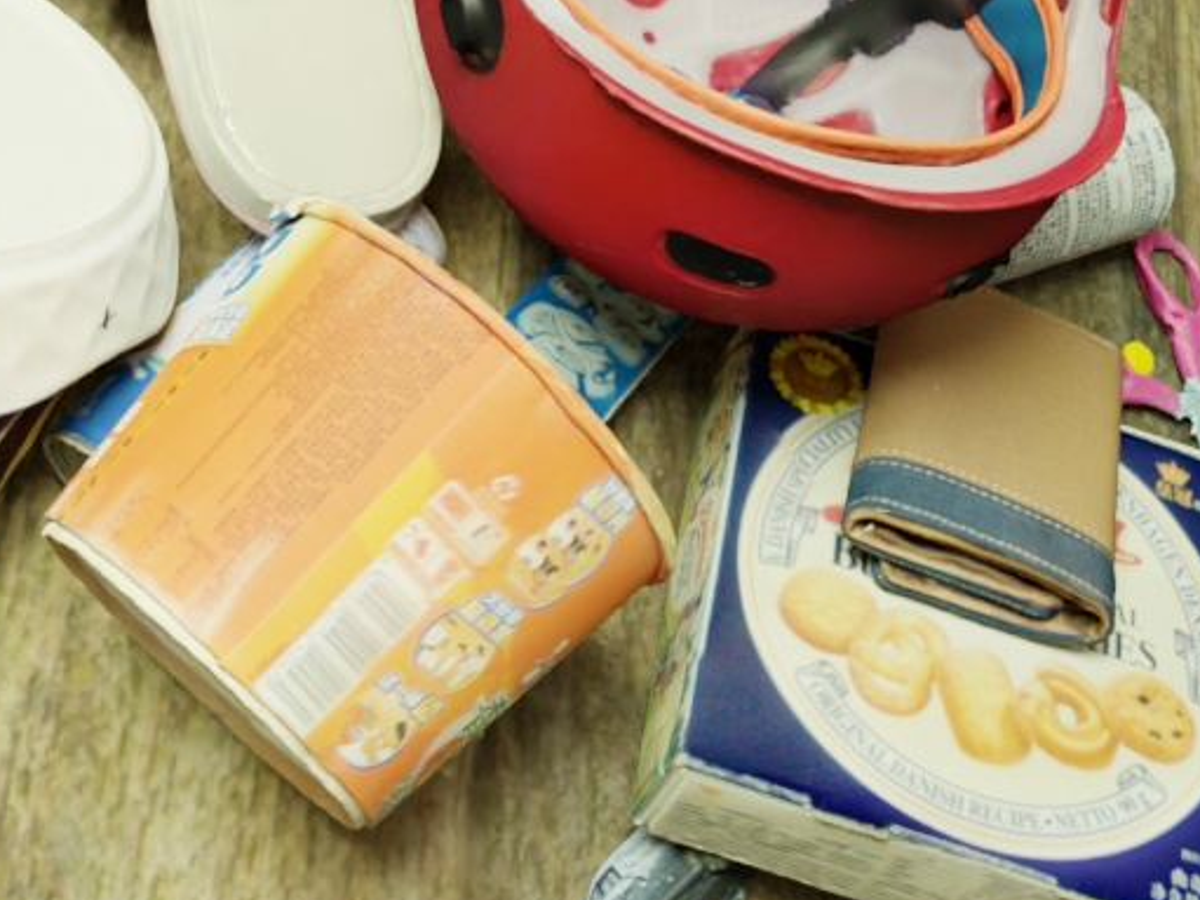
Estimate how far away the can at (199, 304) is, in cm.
67.3
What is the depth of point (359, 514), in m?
0.530
